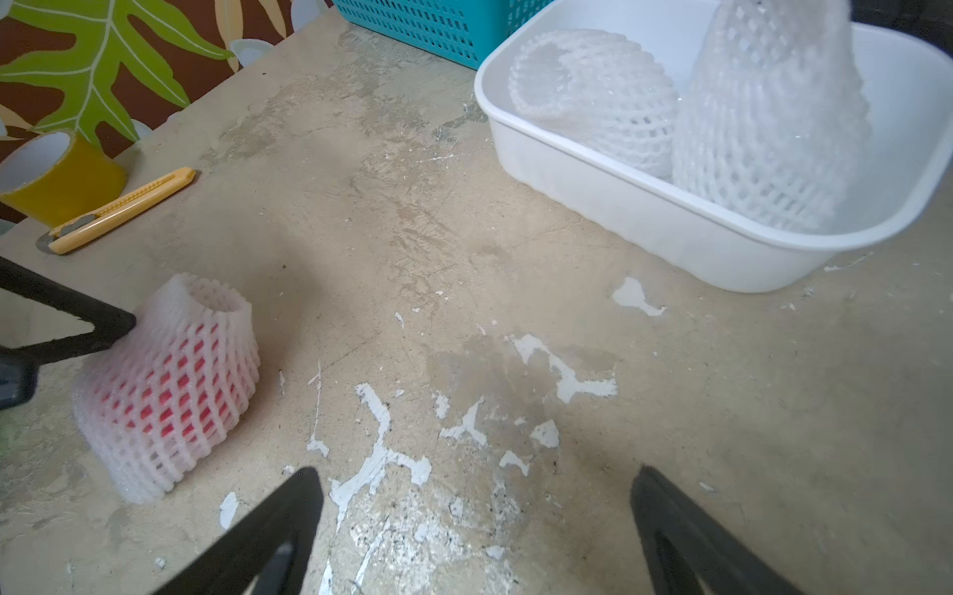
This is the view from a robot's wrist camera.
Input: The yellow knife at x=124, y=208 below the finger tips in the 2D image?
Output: no
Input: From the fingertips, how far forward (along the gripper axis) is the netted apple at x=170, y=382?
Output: 7.5 cm
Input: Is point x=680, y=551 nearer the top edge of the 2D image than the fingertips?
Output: no
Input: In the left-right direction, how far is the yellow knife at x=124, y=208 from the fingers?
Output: 35.1 cm left
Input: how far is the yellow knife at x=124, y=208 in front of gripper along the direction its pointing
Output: 26.8 cm
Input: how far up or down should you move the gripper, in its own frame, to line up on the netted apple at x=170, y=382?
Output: 2.9 cm down
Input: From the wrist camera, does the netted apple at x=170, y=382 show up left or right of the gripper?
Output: left
